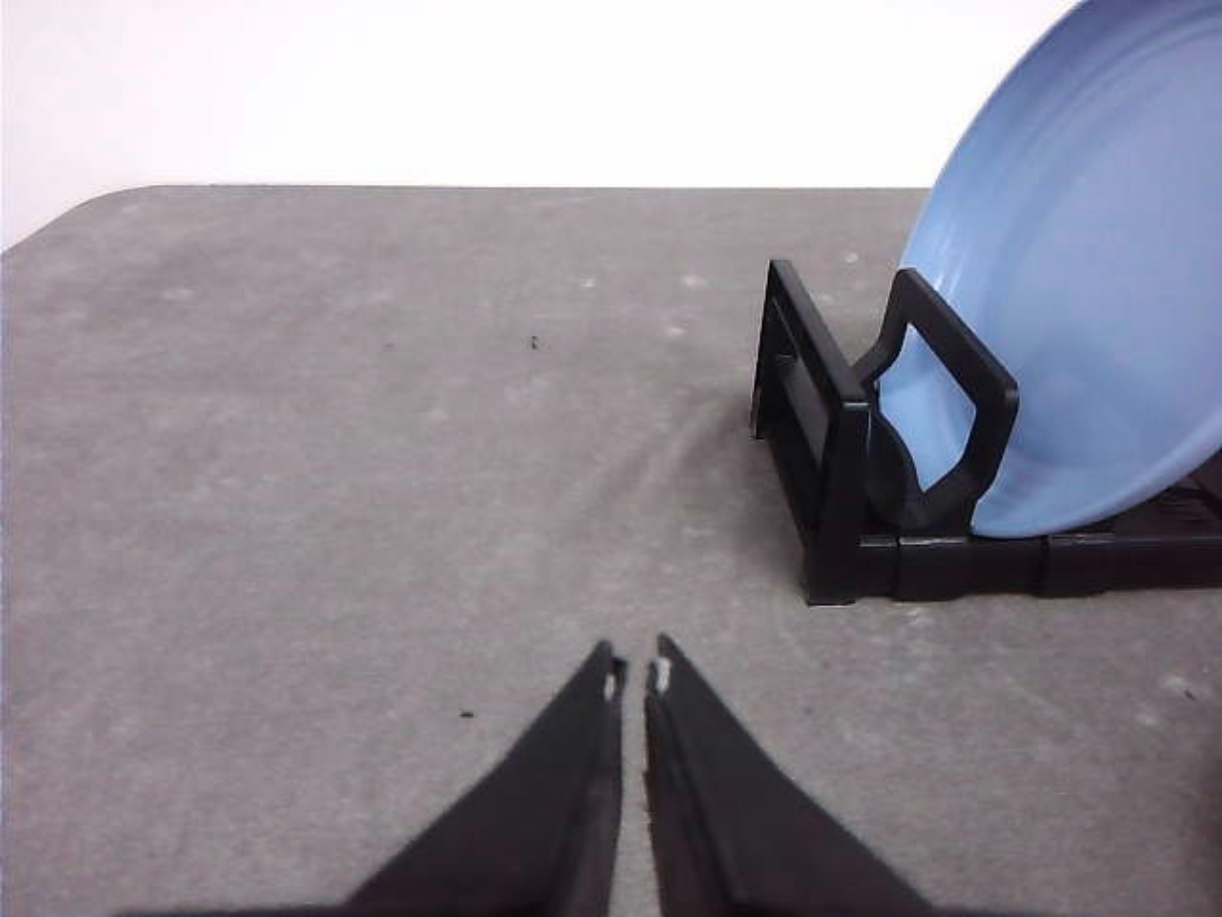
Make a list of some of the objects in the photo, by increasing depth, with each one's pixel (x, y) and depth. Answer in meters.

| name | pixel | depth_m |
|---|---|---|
| black dish rack | [863, 522] | 0.301 |
| light blue plate | [1075, 224] | 0.327 |

